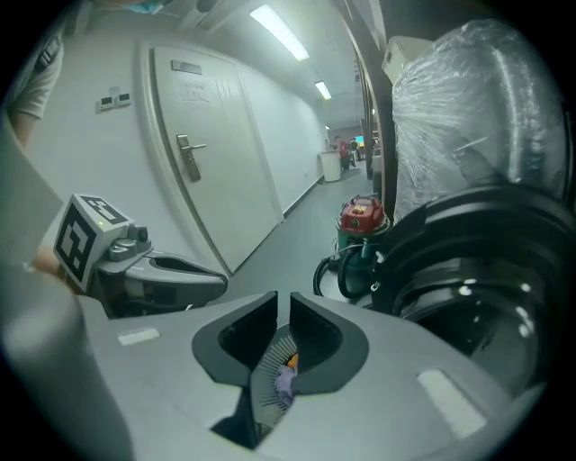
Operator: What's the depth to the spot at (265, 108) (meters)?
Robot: Roughly 1.321 meters from the viewpoint.
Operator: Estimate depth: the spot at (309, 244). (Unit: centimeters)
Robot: About 118.5 centimeters.
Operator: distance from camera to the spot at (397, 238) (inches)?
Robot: About 7.8 inches from the camera.
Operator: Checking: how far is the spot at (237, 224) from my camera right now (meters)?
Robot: I'd say 1.109 meters.
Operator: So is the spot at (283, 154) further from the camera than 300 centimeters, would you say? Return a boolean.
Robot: false
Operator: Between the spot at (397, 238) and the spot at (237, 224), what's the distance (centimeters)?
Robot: roughly 110.5 centimeters
